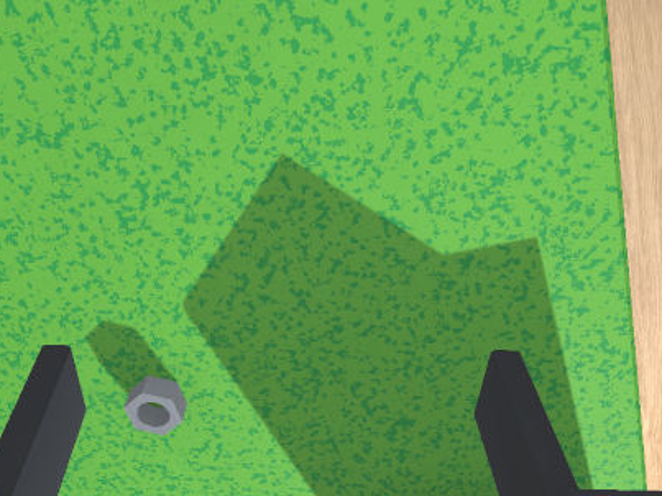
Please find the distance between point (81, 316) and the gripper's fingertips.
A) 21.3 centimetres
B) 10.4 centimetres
B
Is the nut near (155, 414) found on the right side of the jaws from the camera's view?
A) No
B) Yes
A
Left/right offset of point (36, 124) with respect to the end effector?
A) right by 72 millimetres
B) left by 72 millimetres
B
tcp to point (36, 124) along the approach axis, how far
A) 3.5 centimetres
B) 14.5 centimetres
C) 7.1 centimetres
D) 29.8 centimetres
C
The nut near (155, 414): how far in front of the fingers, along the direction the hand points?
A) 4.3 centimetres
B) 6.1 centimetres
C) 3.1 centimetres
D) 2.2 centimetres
B
